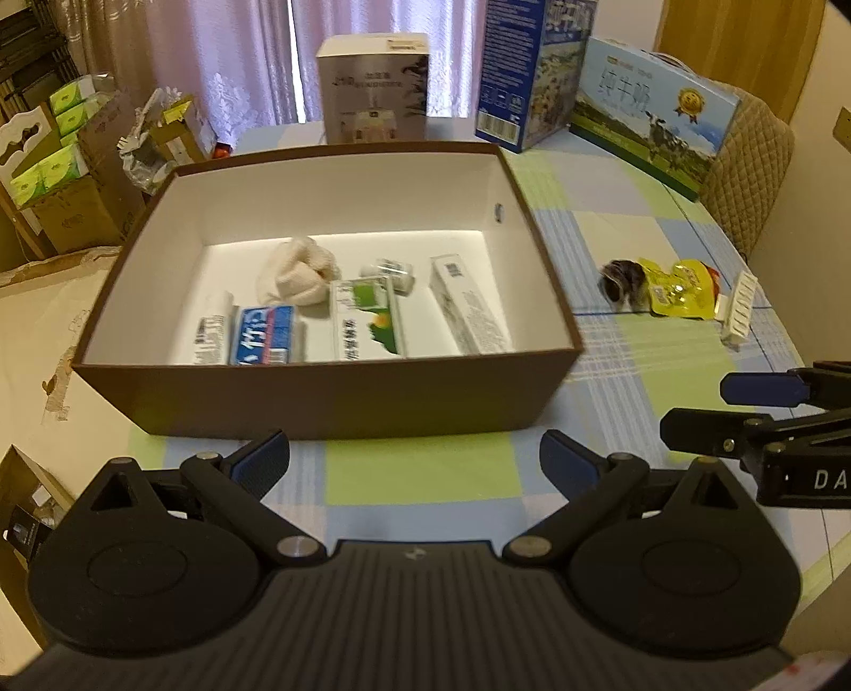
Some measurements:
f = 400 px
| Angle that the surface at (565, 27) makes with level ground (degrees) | 89 |
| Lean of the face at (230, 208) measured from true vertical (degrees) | 1 |
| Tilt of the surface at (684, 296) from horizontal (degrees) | 24 |
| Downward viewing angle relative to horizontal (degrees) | 56 |
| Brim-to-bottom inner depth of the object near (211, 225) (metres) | 0.11 |
